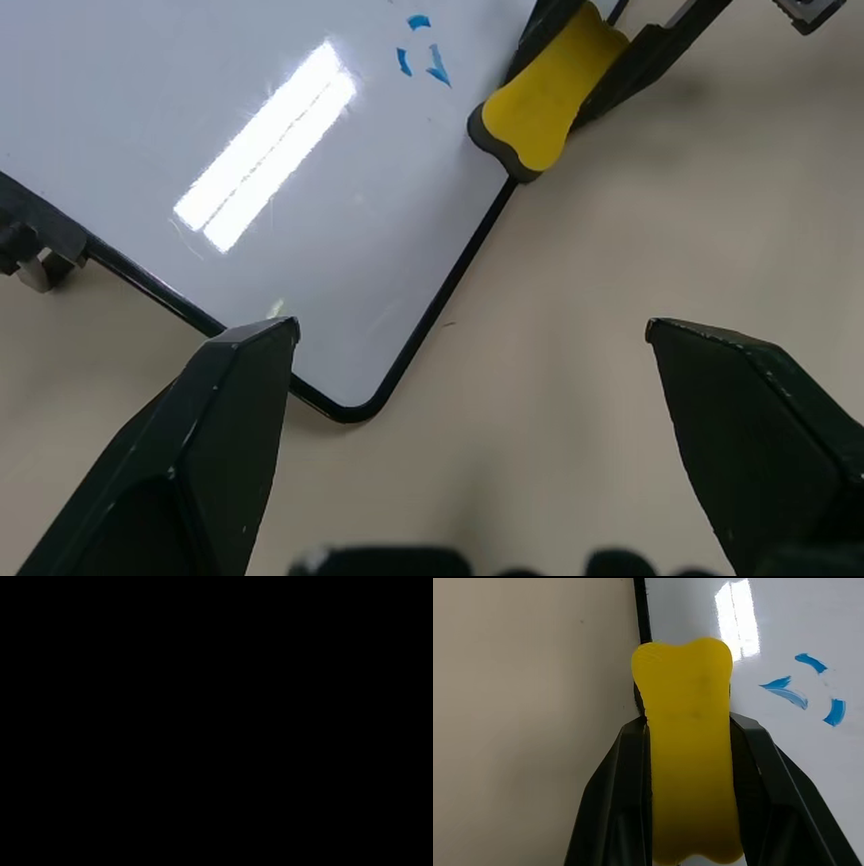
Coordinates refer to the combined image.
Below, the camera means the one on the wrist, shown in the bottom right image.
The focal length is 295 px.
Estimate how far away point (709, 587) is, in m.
0.108
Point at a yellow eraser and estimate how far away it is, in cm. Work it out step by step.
Position in the image: (688, 745)
Edges: (680, 646), (692, 855)
Size in the image = sqrt((692 - 680)^2 + (855 - 646)^2) = 209 px
Real size: about 5.7 cm
Depth = focal length * real size / size in the image = 295 * 5.7 / 209 = 8.0 cm
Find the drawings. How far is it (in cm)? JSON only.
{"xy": [784, 692], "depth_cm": 10.1}
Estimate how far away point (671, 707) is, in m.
0.084
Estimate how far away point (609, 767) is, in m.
0.073
